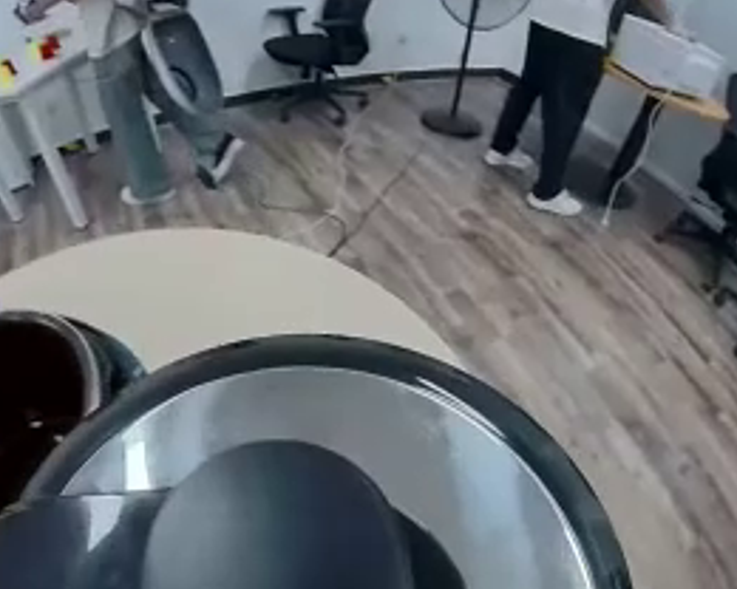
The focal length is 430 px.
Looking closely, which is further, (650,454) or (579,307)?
(579,307)

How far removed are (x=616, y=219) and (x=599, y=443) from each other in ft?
5.120

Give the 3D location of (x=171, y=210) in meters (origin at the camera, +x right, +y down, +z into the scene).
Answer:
(-0.964, -0.456, 2.051)

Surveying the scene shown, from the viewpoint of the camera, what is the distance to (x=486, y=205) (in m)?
2.311

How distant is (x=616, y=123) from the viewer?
10.557ft

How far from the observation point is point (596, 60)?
1923 millimetres

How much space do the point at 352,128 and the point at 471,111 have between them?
3.379 ft

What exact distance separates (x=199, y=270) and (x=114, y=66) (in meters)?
1.565

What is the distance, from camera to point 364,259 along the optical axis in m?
1.882

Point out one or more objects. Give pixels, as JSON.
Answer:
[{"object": "lid", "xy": [520, 443]}]

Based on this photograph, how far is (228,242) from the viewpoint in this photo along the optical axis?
712 mm

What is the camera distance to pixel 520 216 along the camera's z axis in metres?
2.275

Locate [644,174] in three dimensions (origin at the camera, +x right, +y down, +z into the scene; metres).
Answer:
(1.995, -0.941, 3.018)

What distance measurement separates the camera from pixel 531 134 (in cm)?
317.2

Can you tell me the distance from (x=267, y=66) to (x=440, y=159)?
142.5 centimetres

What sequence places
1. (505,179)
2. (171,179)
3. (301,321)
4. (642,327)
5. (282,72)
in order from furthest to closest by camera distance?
(282,72) → (505,179) → (171,179) → (642,327) → (301,321)

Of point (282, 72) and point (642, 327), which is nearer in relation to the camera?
point (642, 327)

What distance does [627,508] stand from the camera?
122.0 cm
